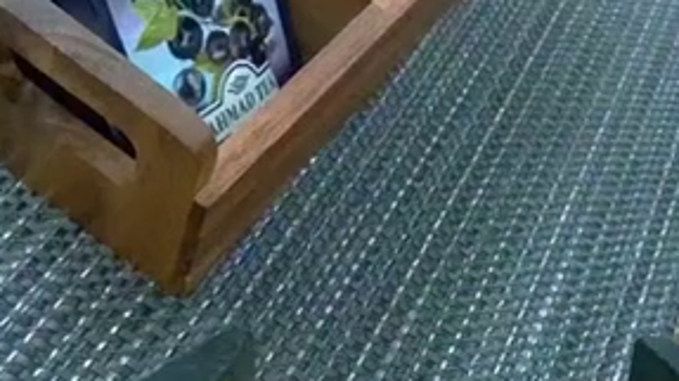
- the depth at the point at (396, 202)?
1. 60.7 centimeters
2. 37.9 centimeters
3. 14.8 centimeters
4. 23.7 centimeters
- 4
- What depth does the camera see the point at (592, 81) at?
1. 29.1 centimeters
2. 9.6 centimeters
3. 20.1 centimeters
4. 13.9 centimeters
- 1
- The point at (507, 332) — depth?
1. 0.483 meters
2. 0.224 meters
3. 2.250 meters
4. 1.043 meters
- 2
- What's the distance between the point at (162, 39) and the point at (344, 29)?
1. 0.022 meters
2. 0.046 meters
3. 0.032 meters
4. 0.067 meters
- 2
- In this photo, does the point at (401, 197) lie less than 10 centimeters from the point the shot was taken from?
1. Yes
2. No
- 2
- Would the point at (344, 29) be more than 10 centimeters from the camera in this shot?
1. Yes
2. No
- 1
